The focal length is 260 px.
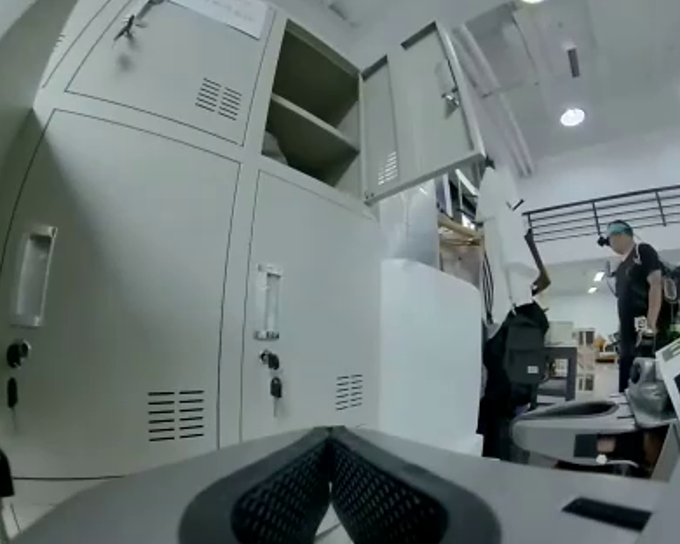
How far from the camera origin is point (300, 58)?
58.9 cm

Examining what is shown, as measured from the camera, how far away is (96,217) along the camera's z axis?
0.227 m

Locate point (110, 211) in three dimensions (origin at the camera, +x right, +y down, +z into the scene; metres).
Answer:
(-0.258, -0.075, 0.239)

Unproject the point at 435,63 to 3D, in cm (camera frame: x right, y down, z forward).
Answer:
(20.4, -44.8, 48.0)

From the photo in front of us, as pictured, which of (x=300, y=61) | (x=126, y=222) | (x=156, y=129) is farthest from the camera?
(x=300, y=61)

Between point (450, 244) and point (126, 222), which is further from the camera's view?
point (450, 244)

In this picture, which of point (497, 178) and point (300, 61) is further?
point (497, 178)

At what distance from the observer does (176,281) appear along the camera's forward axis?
0.928 ft

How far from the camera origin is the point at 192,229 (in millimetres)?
306

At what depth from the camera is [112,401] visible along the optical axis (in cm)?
20.6

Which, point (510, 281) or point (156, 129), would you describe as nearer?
point (156, 129)

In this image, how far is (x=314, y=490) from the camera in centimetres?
7.8

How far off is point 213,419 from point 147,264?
0.208 meters

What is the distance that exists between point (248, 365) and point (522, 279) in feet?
3.977

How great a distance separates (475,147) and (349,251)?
0.282 meters

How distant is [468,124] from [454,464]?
0.498 meters

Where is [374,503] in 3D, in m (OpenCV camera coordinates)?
(0.012, 0.072, 0.064)

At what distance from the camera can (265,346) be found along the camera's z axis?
0.350m

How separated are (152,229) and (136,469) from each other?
285mm

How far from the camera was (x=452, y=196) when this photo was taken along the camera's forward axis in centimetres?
304.2

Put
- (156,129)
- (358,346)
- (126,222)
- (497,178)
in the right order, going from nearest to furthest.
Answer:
1. (126,222)
2. (156,129)
3. (358,346)
4. (497,178)

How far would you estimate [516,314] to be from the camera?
3.629 ft

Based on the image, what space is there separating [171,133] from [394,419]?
62.0 centimetres
